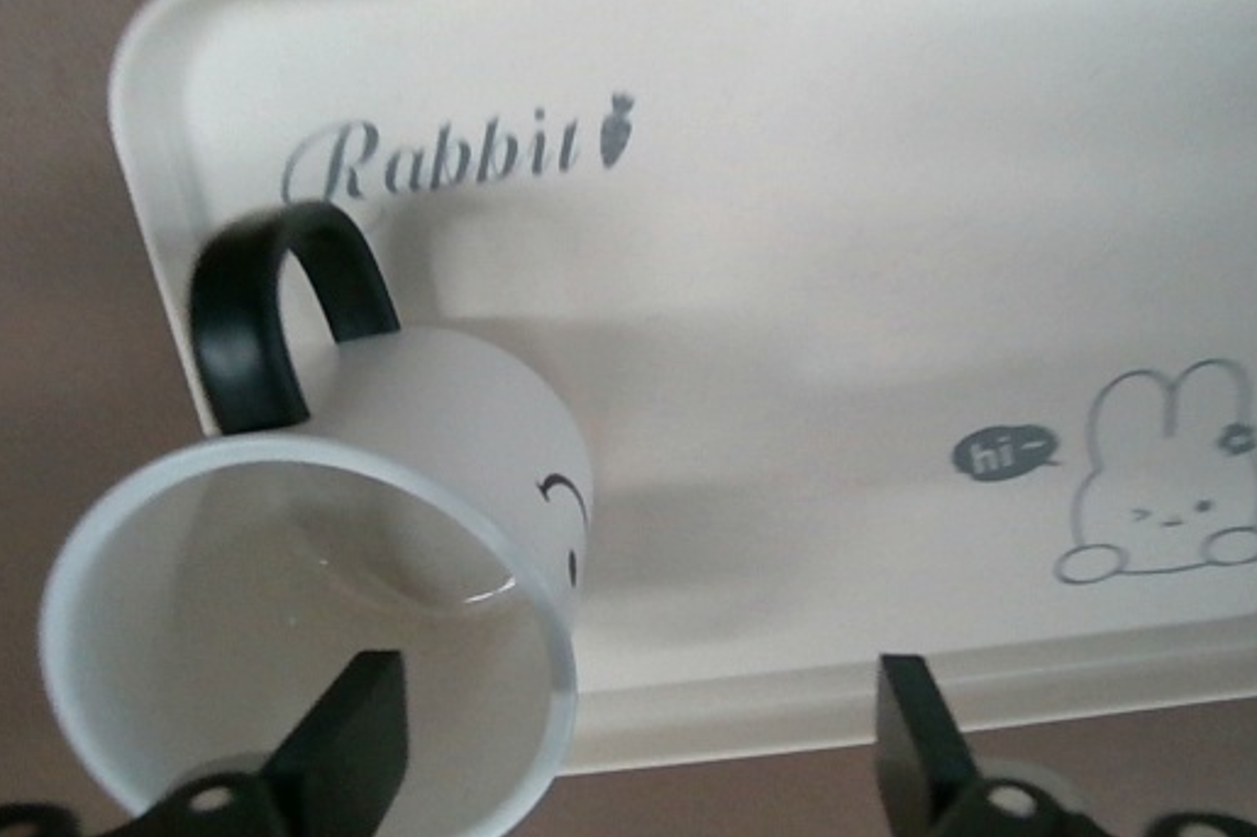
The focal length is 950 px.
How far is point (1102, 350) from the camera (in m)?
0.24
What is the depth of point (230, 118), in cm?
21.9
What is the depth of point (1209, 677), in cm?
27.0
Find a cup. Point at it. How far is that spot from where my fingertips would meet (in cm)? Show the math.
Where the fingertips would meet: pixel (639, 716), depth ≈ 16.4 cm
Cup: pixel (303, 569), depth ≈ 24.2 cm
Ahead = object depth - fingertip depth = 24.2 - 16.4 = 7.8 cm
Right of the fingertips ≈ -9.1 cm
Down from the fingertips ≈ -0.8 cm
Total distance = √(ahead² + right² + down²) = √(7.8² + (-9.1)² + (-0.8)²) = 12.0 cm
